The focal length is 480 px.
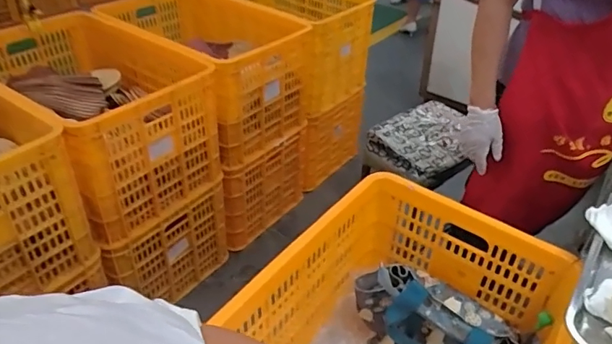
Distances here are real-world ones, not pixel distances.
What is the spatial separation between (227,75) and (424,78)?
63.55 inches

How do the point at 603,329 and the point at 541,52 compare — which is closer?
the point at 603,329

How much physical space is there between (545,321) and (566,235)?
55.8 centimetres

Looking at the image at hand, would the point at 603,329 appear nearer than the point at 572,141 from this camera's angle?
Yes

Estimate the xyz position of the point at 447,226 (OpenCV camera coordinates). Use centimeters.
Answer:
(27.5, 10.6, 90.8)

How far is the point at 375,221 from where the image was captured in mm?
1005

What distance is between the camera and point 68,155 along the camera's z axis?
42.90 inches

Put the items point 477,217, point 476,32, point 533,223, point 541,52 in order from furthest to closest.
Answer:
point 533,223
point 476,32
point 541,52
point 477,217

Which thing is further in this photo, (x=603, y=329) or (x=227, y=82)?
(x=227, y=82)

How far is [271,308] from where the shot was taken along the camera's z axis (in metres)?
0.786

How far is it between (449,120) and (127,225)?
1.003 m

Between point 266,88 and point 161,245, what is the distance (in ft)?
1.864

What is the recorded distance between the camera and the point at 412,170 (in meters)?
1.331

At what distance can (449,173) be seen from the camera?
1361mm

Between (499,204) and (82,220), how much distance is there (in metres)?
1.018

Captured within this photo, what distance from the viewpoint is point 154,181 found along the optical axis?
1296 mm

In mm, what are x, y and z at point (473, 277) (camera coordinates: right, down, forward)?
(334, 211, 931)

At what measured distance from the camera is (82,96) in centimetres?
142.1

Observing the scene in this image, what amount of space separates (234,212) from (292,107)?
0.419 metres

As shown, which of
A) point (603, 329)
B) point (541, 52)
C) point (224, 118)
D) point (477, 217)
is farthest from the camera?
point (224, 118)

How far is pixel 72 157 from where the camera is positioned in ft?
3.673

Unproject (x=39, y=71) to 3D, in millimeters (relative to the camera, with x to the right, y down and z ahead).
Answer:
(-770, -291, 1449)

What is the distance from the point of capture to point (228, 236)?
1.729m
